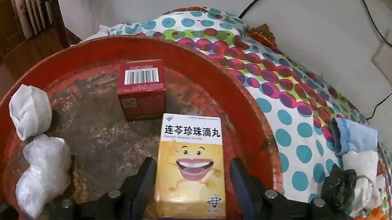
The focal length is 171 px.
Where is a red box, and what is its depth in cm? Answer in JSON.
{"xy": [143, 90], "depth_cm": 14.2}
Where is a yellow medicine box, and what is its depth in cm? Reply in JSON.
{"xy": [191, 166], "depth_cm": 12.2}
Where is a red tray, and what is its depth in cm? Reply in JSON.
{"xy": [254, 118], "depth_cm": 15.2}
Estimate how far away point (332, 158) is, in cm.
17.6
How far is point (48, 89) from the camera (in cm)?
18.1
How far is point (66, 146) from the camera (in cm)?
12.5
